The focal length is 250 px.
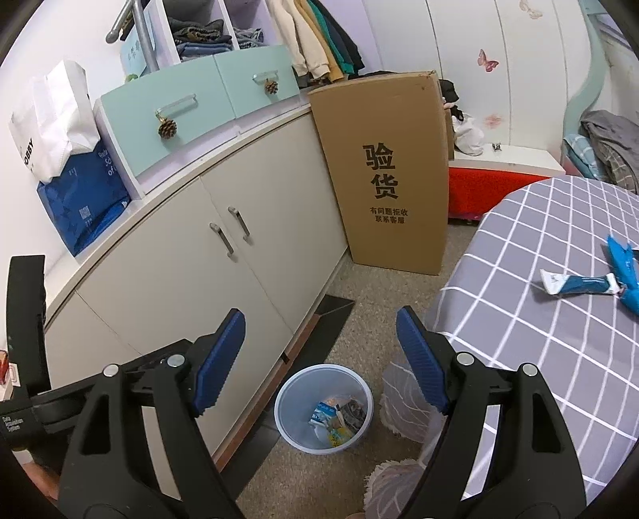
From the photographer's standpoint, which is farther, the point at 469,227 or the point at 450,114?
the point at 469,227

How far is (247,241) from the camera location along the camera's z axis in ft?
2.18

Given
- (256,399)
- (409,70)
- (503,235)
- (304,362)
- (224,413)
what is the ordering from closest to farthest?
(503,235) < (224,413) < (256,399) < (304,362) < (409,70)

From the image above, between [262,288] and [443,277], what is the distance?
77.5 centimetres

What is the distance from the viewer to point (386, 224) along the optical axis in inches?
38.58

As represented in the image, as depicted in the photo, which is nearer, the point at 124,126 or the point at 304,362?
the point at 124,126

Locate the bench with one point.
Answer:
[559,319]

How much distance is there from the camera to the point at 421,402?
16.0cm

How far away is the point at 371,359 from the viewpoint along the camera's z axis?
820 mm

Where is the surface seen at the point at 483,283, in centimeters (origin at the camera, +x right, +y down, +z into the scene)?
(12.5, 2.9, 15.8)

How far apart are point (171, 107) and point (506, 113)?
153.2 cm

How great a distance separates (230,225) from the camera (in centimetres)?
60.8

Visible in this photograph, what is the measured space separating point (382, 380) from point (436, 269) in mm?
542

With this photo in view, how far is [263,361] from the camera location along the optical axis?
0.77m

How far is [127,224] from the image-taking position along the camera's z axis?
0.37m

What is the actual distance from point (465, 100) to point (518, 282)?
1.37 metres

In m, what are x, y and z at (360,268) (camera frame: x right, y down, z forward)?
(0.191, 0.108, 1.191)

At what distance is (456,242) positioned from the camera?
113.2cm
